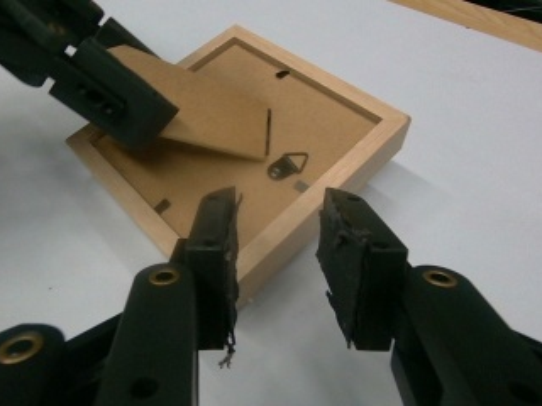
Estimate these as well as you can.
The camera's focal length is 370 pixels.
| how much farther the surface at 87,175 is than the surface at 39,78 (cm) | 8.9 |
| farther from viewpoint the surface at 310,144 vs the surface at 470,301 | surface at 310,144 |
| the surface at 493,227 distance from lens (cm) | 19.2 |
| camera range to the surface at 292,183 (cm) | 16.3 |
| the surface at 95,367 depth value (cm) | 6.2 |
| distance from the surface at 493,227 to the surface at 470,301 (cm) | 14.7 |
